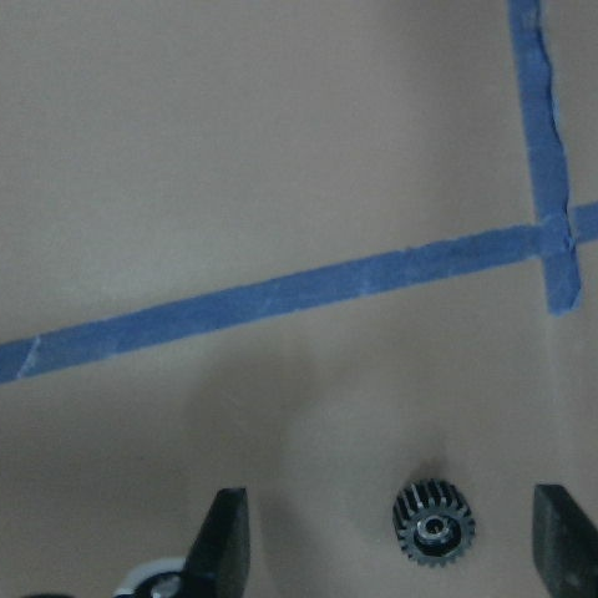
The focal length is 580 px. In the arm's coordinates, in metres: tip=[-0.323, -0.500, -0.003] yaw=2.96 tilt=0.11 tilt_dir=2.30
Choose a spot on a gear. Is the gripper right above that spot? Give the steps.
Gear: pixel (432, 517)
Spot straight below the gripper: (386, 502)
Offset right in the image ≈ 0.012 m
Offset up in the image ≈ -0.002 m
Image right, in the arm's axes = (cos(yaw), sin(yaw)) = (cos(2.96), sin(2.96)) = (-0.984, 0.181)
Image up, in the arm's axes = (-sin(yaw), cos(yaw)) = (-0.181, -0.984)
Move = offset right × image right + offset up × image up = 0.012 × (-0.984, 0.181) + (-0.002) × (-0.181, -0.984) = (-0.011, 0.004) m
Target = tip + move = (-0.323, -0.500) + (-0.011, 0.004) = (-0.334, -0.496) m
Length of the move = √((-0.011)² + 0.004²) = 0.012 m
Lined up (within 0.02 m)? 0.012 < 0.02, so yes
